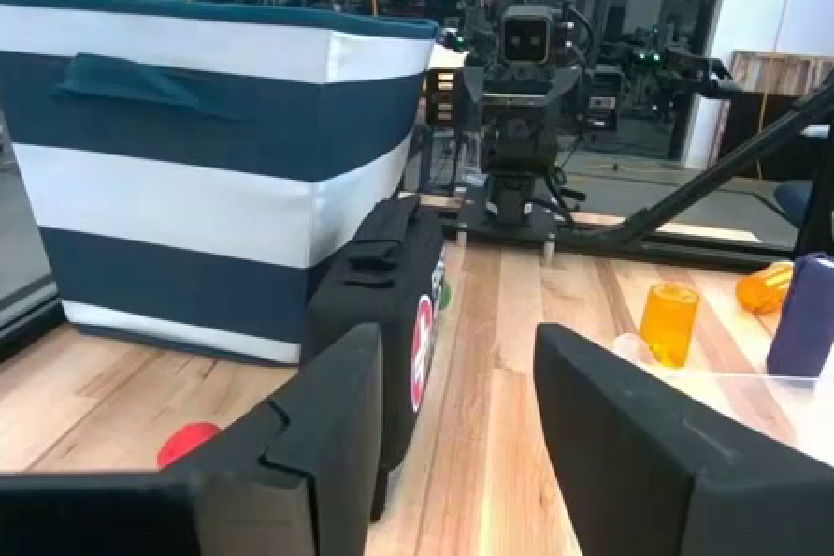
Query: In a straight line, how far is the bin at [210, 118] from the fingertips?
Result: 34.5 cm
